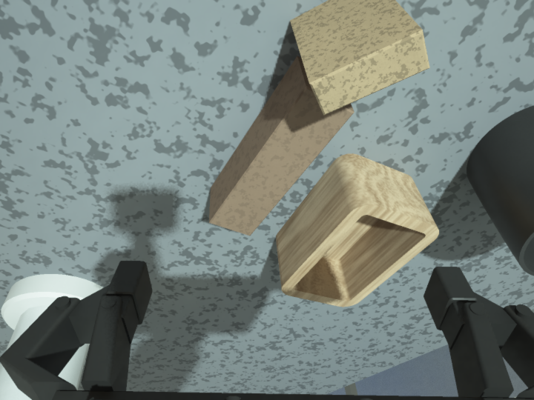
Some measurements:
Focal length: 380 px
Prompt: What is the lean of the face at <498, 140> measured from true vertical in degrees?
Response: 3 degrees

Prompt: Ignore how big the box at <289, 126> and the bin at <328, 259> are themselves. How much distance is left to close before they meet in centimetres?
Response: 3 cm

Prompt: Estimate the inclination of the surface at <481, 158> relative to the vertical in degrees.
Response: 3 degrees

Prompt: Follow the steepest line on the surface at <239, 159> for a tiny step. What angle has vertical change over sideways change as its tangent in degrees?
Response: 90 degrees

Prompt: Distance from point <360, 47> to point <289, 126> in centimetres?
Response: 6 cm

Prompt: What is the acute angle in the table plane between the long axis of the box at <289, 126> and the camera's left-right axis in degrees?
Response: 59 degrees

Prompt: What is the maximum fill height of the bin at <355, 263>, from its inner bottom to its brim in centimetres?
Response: 4 cm

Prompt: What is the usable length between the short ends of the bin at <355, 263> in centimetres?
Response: 9 cm

